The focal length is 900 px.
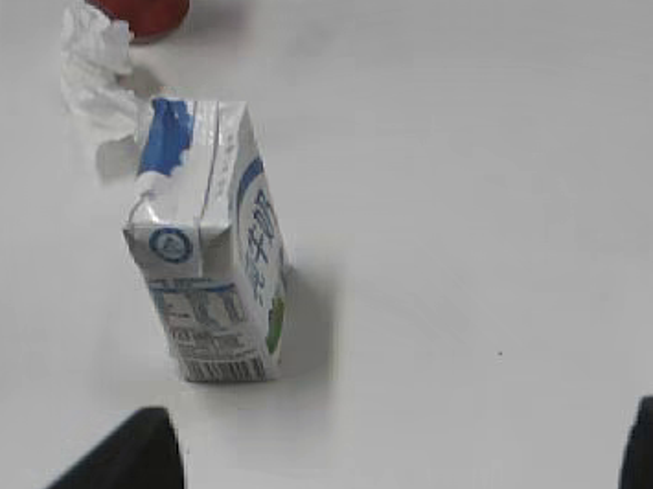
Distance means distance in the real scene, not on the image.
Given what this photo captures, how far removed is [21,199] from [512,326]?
23.1cm

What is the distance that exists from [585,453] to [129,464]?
0.258 metres

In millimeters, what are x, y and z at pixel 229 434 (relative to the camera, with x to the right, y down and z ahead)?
(-37, 72, 344)

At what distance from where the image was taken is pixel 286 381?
0.357 meters

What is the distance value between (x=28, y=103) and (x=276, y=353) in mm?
208

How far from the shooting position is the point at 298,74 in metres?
0.480

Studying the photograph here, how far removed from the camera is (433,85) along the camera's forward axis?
0.467 metres

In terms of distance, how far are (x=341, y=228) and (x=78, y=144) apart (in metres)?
0.140

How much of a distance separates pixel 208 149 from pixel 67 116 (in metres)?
0.186

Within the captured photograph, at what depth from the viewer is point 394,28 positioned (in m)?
0.500

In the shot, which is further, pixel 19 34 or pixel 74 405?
pixel 19 34

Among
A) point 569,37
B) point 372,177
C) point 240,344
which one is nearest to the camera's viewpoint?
point 240,344

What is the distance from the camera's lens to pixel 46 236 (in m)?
0.416

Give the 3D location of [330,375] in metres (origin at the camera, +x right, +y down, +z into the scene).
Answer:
(0.001, 0.052, 0.357)

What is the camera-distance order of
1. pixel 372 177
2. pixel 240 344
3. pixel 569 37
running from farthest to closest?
pixel 569 37 → pixel 372 177 → pixel 240 344

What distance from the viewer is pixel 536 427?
334 mm

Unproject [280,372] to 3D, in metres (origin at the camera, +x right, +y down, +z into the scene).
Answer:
(-0.018, 0.051, 0.360)

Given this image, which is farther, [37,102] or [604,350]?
[37,102]

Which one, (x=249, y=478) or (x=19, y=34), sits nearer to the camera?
(x=249, y=478)

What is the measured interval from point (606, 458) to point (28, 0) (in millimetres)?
402

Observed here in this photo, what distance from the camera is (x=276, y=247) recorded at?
36.2 cm

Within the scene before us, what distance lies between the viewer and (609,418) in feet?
1.093

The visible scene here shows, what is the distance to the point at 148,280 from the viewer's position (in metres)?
0.303
